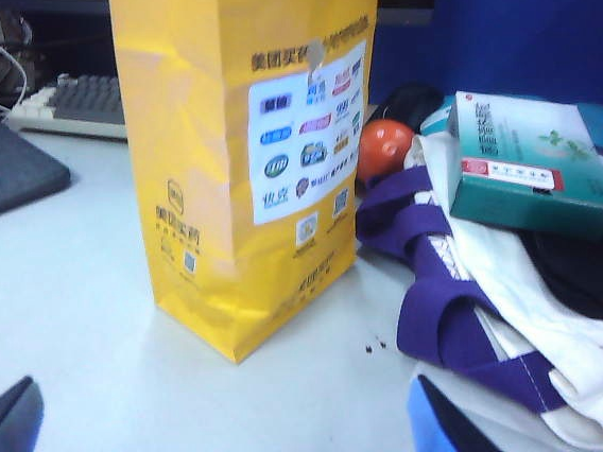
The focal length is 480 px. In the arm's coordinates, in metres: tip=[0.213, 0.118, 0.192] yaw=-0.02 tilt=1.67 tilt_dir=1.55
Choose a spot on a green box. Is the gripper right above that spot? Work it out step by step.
Green box: at (523, 159)
Going straight down, the gripper lands: below the picture
Offset right in the picture ~ 0.194 m
Offset up in the picture ~ 0.280 m
Picture right, in the arm's axes = (cos(yaw), sin(yaw)) = (cos(-0.02), sin(-0.02)) = (1.000, -0.020)
Picture up, in the arm's axes = (-sin(yaw), cos(yaw)) = (0.020, 1.000)
Move = offset right * picture right + offset up * picture up = 0.194 * (1.000, -0.020) + 0.280 * (0.020, 1.000) = (0.200, 0.276) m
New position = tip + move = (0.213, 0.118) + (0.200, 0.276) = (0.413, 0.394) m
Length of the move = sqrt(0.200**2 + 0.276**2) = 0.341 m
Lined up (within 0.02 m)? 0.341 >= 0.02, so no
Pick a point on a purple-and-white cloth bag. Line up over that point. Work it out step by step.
Purple-and-white cloth bag: at (466, 294)
Going straight down, the gripper lands: below the picture
Offset right in the picture ~ 0.123 m
Offset up in the picture ~ 0.174 m
Picture right, in the arm's axes = (cos(yaw), sin(yaw)) = (cos(-0.02), sin(-0.02)) = (1.000, -0.020)
Picture up, in the arm's axes = (-sin(yaw), cos(yaw)) = (0.020, 1.000)
Move = offset right * picture right + offset up * picture up = 0.123 * (1.000, -0.020) + 0.174 * (0.020, 1.000) = (0.126, 0.172) m
New position = tip + move = (0.213, 0.118) + (0.126, 0.172) = (0.339, 0.290) m
Length of the move = sqrt(0.126**2 + 0.172**2) = 0.213 m
Lined up to begin with (within 0.02 m)? 0.213 >= 0.02, so no
